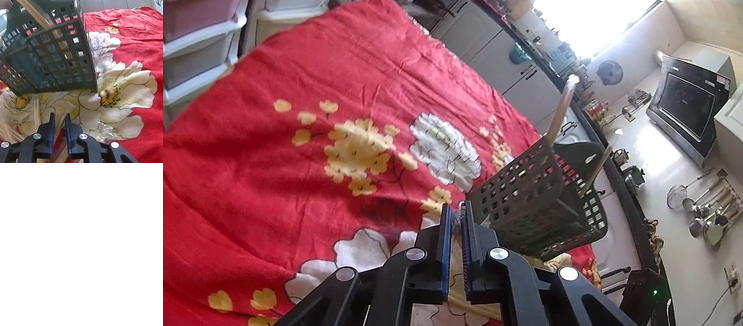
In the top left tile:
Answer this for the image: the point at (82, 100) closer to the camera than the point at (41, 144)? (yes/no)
No.
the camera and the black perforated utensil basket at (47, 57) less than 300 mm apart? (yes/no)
Yes.
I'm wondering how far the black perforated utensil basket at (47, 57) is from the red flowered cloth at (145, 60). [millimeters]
Around 164 mm.
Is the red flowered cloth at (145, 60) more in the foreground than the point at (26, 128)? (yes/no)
No.
